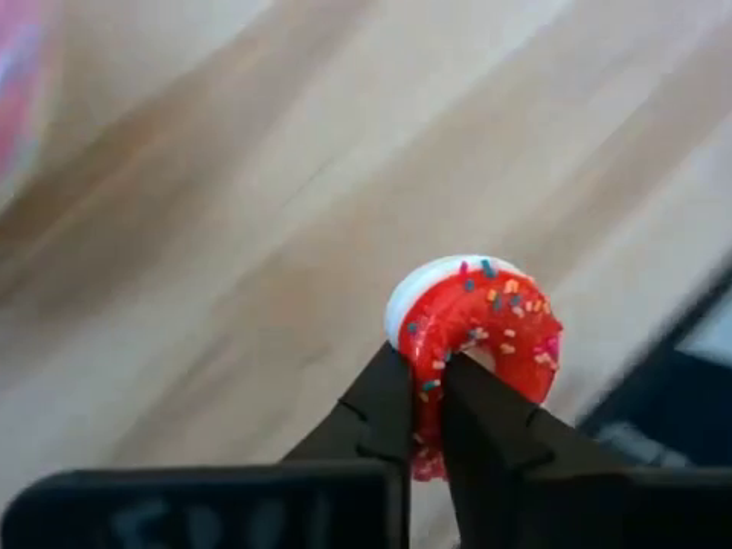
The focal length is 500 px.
**Which is closer to where the photo was taken from, the spot at pixel x=455, y=458 or the spot at pixel x=273, y=144?**
For the spot at pixel x=455, y=458 versus the spot at pixel x=273, y=144, closer to the camera is the spot at pixel x=455, y=458.

**How far away does the spot at pixel x=195, y=241 sit from the point where this was shot?**
Along the camera's viewing axis, the spot at pixel x=195, y=241 is 5.3 inches out.

**Is the spot at pixel x=612, y=148 nearer the camera than the spot at pixel x=78, y=380, or is it the reverse?**
Between the spot at pixel x=78, y=380 and the spot at pixel x=612, y=148, the nearer to the camera turns out to be the spot at pixel x=78, y=380.

**The spot at pixel x=427, y=58 — depth?**
From the lens, the spot at pixel x=427, y=58 is about 5.6 inches away.

**In this picture, how far from the camera is the spot at pixel x=93, y=433?**
In this image, the depth of the spot at pixel x=93, y=433 is roughly 5.6 inches.

**Determine the distance from the spot at pixel x=273, y=144 to the spot at pixel x=93, y=433.**
The distance separating the spot at pixel x=273, y=144 and the spot at pixel x=93, y=433 is roughly 3.8 inches.

